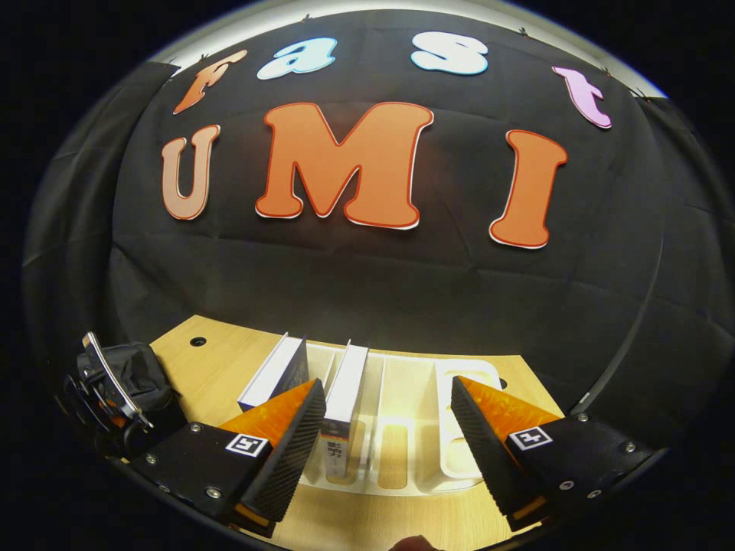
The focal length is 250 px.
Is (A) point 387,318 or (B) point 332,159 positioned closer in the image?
(B) point 332,159

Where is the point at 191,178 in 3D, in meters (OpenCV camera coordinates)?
(-0.486, -0.302, 0.496)

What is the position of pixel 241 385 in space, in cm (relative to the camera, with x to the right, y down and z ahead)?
(-28.5, 27.3, 44.8)

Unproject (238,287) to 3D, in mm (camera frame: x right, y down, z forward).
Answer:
(-357, 35, 618)

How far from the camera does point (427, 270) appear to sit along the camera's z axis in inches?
19.80

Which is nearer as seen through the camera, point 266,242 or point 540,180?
point 540,180

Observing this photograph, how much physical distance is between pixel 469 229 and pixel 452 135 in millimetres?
217

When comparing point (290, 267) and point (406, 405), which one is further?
point (290, 267)

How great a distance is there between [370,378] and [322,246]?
1.030 feet

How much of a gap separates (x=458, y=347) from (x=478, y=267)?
25.7 cm

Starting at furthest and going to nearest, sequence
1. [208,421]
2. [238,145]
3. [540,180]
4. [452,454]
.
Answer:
[238,145], [540,180], [208,421], [452,454]

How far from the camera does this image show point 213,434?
63 mm

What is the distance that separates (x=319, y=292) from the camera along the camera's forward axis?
0.58m

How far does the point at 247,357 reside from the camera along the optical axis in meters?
0.55

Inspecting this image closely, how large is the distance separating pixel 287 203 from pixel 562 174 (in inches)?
23.42

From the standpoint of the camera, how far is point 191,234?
22.37 inches

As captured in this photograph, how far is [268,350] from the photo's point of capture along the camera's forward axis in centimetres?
59.4

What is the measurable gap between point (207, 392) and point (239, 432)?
1.601 feet

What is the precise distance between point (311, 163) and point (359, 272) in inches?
10.98

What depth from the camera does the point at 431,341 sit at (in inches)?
23.27

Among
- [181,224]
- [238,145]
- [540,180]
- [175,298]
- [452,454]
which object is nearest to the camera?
[452,454]

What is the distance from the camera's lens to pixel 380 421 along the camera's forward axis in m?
0.38

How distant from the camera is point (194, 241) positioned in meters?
0.58
